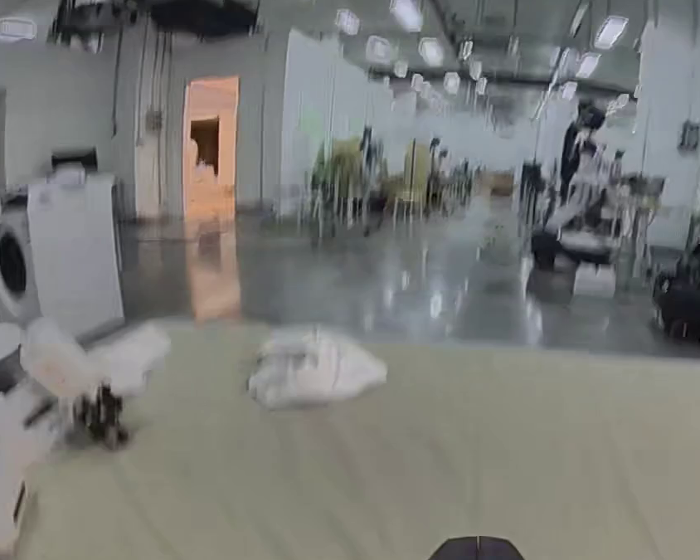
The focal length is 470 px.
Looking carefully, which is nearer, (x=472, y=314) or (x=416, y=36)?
(x=472, y=314)

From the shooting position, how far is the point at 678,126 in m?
4.49

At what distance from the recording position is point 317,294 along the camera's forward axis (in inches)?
132.28

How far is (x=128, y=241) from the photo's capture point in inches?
228.98

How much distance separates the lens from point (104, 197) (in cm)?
241.5

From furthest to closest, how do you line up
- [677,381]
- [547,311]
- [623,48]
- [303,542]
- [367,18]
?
[367,18] > [623,48] > [547,311] > [677,381] > [303,542]

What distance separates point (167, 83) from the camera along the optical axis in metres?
6.95

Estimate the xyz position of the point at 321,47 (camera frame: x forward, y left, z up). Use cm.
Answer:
(684.7, 61.2, 356.5)

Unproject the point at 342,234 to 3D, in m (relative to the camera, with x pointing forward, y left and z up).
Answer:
(5.607, 0.103, 0.539)

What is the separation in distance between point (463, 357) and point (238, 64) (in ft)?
23.21

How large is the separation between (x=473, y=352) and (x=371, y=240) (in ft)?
14.17

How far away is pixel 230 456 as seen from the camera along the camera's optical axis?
2.022ft

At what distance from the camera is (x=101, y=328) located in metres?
2.46

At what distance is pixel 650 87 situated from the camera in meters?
4.61

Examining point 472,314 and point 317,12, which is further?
point 317,12

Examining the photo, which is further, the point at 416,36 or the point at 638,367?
the point at 416,36

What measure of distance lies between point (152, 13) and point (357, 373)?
703.4 cm

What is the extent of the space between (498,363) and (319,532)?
0.55 meters

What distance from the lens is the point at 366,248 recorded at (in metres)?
4.86

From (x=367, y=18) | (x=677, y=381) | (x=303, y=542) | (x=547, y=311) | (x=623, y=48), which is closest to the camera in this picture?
(x=303, y=542)

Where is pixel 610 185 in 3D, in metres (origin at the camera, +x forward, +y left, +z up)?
(3.609, -2.204, 0.894)

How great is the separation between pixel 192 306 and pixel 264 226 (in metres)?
3.12

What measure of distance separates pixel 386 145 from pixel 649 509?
7.04 meters
